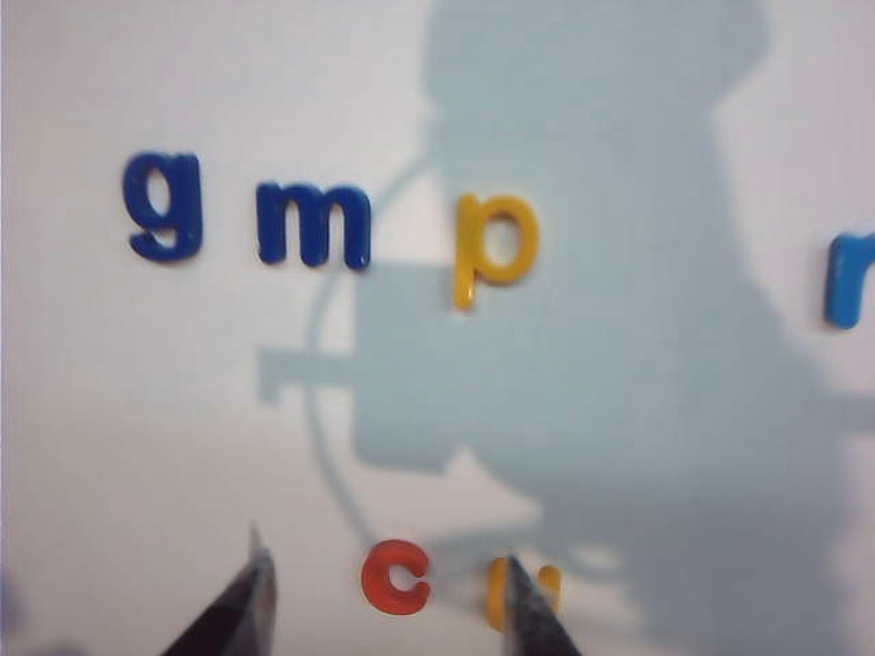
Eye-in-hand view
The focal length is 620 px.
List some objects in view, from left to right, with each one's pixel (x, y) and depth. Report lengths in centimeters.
1. dark blue letter g: [181, 172]; 18.4 cm
2. dark blue letter m: [313, 207]; 17.8 cm
3. red letter c: [376, 585]; 20.3 cm
4. yellow letter p: [472, 260]; 17.3 cm

